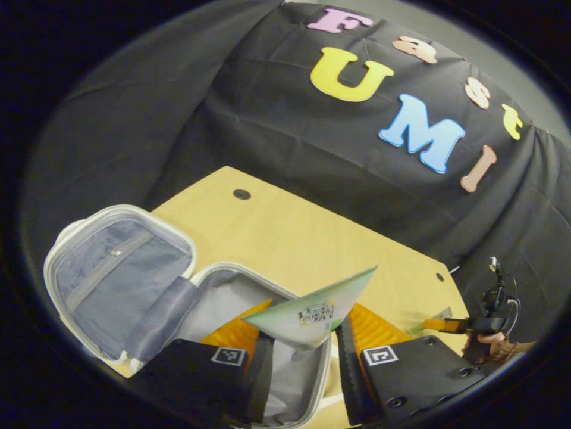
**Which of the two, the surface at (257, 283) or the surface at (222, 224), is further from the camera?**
That's the surface at (222, 224).

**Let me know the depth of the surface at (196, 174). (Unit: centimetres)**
Looks like 109.9 cm.

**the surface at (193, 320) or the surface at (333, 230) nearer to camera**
It's the surface at (193, 320).

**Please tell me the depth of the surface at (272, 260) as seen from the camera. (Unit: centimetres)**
The camera is 44.5 cm from the surface at (272, 260).

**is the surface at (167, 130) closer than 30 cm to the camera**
No

